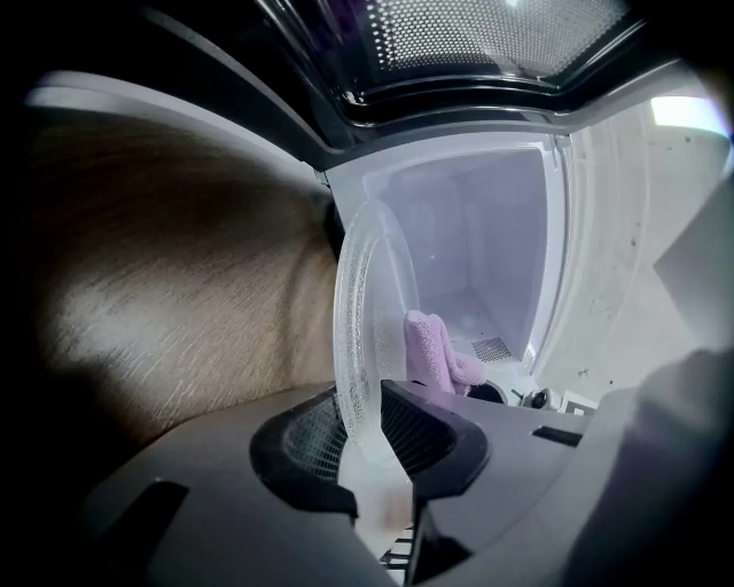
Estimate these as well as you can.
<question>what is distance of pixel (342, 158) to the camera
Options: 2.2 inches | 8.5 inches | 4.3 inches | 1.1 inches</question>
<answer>4.3 inches</answer>
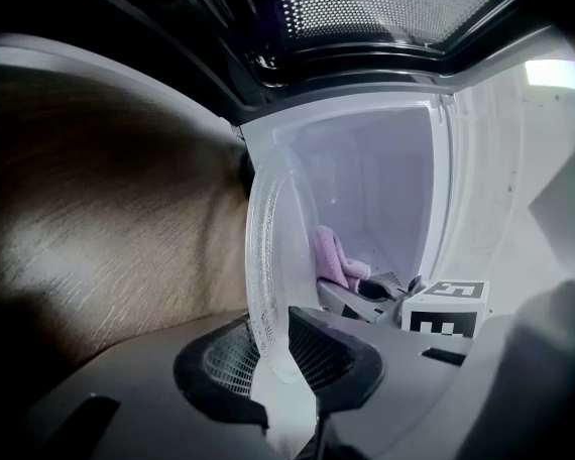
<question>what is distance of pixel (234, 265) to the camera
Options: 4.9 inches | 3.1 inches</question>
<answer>4.9 inches</answer>
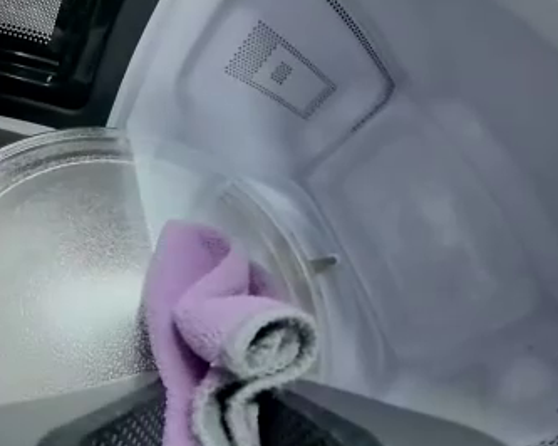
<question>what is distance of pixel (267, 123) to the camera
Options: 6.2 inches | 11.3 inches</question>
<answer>11.3 inches</answer>
